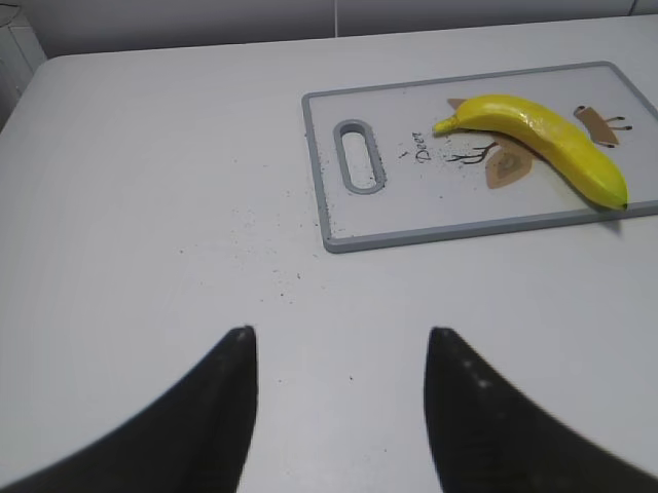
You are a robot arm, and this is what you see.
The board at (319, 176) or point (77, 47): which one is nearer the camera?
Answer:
the board at (319, 176)
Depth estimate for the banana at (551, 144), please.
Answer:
0.466 meters
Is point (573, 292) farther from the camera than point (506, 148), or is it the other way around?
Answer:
point (506, 148)
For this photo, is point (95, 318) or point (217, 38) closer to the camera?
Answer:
point (95, 318)
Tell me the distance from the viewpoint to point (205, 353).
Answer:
0.375 meters
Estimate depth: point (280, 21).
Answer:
0.676 meters
